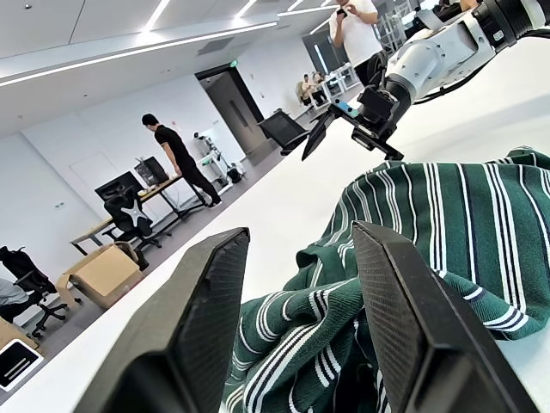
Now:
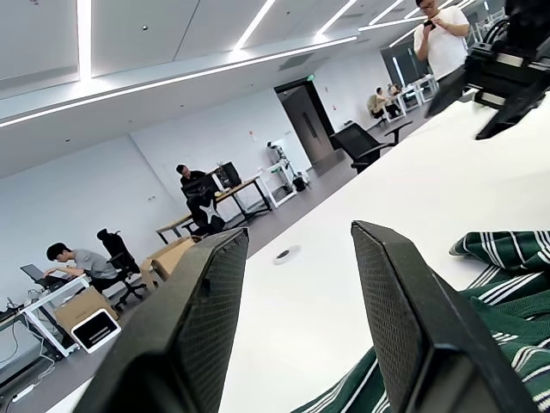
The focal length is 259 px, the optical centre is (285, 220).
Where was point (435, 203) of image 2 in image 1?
[337, 181]
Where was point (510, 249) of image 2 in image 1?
moved
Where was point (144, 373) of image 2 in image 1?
on the gripper
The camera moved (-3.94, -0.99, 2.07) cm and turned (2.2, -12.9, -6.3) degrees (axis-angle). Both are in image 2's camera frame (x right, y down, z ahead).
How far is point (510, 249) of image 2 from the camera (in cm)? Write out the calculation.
In image 1: it moved, so can't triangulate
Depth: about 24.8 cm
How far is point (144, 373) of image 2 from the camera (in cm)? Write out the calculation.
In image 1: it moves with the camera, so can't triangulate
Depth: about 5.0 cm
